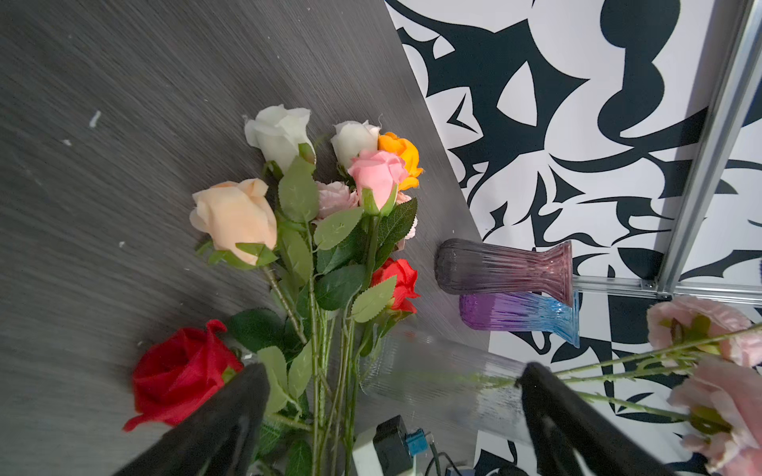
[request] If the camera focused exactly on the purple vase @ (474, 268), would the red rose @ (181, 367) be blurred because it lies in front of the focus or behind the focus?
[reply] in front of the focus
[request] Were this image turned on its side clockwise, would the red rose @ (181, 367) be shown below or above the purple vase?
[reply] above
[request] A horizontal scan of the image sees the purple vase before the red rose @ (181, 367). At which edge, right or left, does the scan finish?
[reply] left
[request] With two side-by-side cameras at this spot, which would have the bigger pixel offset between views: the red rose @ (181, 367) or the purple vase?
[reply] the red rose
